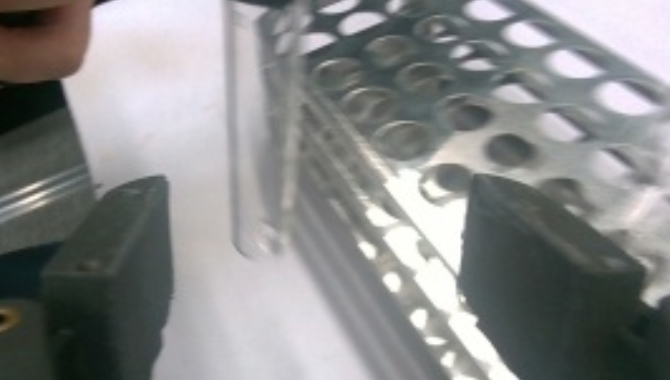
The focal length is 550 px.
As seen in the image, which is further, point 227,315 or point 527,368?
point 227,315

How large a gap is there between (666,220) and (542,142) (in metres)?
0.041

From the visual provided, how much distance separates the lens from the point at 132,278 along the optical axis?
76 millimetres

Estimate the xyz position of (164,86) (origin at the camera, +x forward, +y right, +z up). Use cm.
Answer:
(34.7, -11.0, 6.6)

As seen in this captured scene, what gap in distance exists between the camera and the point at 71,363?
0.222 feet

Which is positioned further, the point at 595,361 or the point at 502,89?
the point at 502,89

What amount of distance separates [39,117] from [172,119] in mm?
1161

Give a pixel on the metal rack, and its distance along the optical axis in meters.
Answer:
(452, 109), 0.195 meters

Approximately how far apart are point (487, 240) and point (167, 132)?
0.256 meters

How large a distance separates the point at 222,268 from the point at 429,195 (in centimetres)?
11.5

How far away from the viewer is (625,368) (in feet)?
0.253

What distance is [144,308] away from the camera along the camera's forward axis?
8.2cm

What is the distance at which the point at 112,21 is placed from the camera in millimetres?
409

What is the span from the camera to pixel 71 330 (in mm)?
68

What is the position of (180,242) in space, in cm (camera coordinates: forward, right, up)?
(25.9, -7.5, -2.6)

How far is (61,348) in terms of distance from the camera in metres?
0.065

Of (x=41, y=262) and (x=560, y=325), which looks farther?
(x=41, y=262)

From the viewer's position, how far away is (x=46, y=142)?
1329 mm
